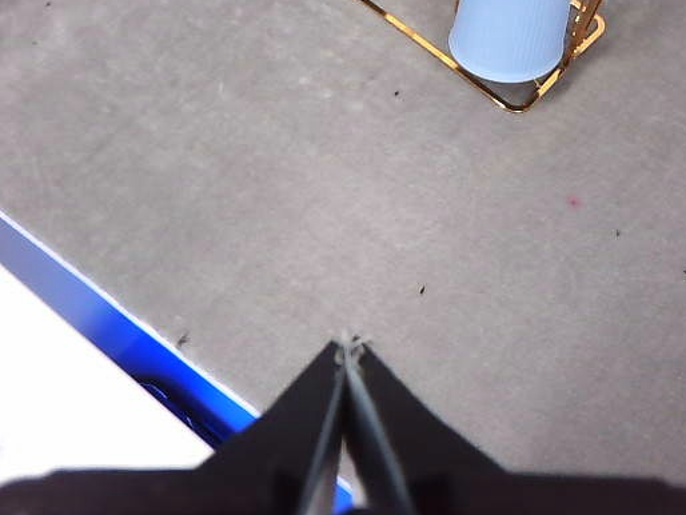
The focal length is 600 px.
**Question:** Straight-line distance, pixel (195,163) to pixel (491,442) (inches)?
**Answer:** 11.1 inches.

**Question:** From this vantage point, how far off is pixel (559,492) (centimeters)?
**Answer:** 5.7 centimeters.

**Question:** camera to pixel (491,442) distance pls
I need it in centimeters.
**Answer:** 37.6 centimeters.

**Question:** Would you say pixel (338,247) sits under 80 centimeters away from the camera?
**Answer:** Yes.

